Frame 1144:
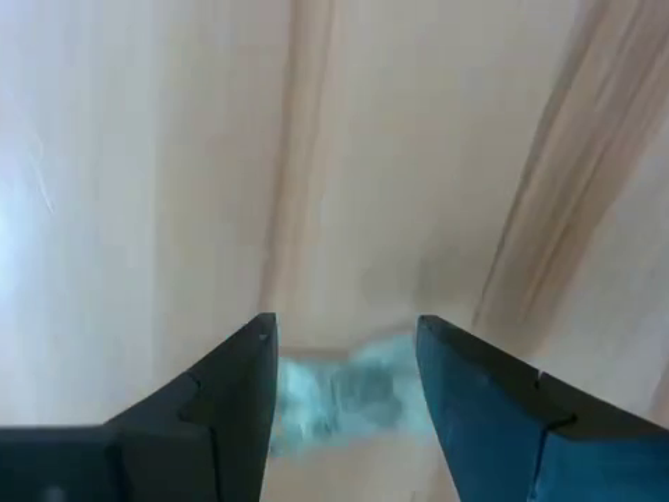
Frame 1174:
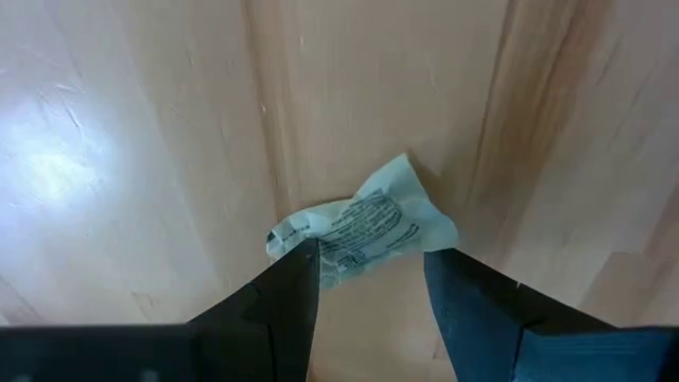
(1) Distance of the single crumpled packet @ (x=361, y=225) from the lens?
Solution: About 10.1 centimetres
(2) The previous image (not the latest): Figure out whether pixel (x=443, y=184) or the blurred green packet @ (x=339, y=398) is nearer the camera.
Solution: Pixel (x=443, y=184)
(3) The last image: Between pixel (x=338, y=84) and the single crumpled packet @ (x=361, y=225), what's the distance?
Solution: About 4.1 centimetres
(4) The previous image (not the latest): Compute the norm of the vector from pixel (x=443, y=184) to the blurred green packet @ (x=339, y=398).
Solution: About 6.7 centimetres
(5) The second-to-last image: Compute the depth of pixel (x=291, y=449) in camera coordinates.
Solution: About 14.0 centimetres
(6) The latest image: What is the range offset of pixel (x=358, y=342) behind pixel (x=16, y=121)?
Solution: About 4.2 centimetres
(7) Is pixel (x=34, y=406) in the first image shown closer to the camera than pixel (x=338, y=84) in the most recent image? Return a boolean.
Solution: False
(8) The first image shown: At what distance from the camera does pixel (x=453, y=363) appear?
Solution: About 8.6 centimetres
